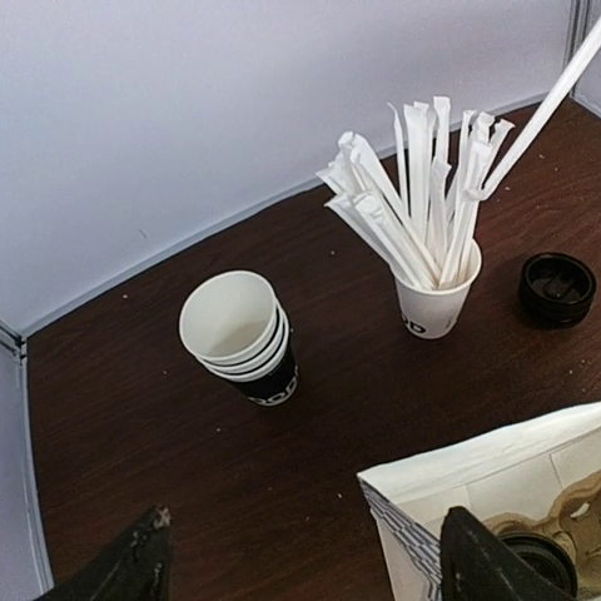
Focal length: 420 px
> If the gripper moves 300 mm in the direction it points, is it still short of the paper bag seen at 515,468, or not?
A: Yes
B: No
B
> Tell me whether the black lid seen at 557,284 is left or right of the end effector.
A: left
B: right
B
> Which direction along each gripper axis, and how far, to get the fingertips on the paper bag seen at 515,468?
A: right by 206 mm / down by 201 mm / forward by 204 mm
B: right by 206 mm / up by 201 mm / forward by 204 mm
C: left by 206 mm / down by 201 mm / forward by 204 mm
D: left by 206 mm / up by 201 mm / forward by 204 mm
A
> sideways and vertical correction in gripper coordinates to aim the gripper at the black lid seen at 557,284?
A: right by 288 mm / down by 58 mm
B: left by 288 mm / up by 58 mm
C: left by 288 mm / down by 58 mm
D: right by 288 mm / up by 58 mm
A
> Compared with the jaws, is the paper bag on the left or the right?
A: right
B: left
A
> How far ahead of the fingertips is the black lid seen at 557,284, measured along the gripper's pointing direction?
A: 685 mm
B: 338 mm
B
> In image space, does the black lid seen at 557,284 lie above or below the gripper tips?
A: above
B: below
A
